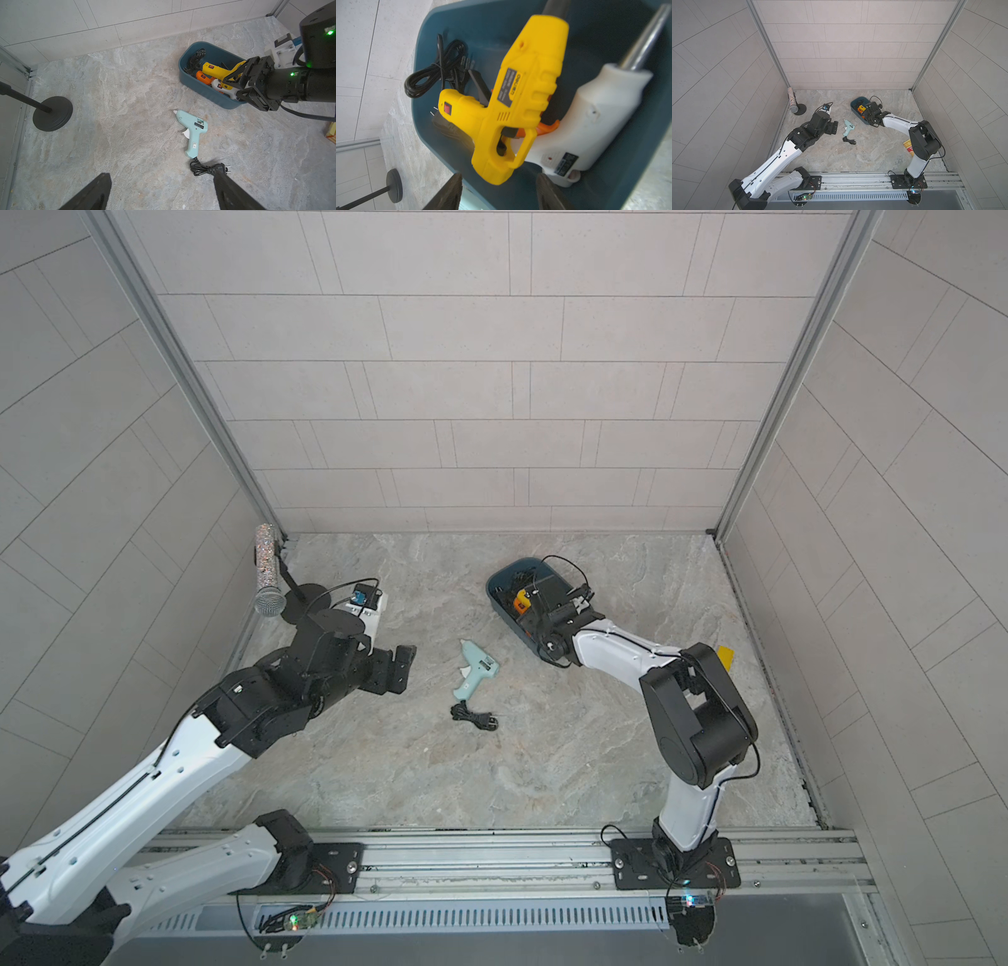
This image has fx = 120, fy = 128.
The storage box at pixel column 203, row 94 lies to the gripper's right.
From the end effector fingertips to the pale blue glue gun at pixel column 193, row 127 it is 25.5 centimeters.
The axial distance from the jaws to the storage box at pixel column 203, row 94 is 30.4 centimeters.
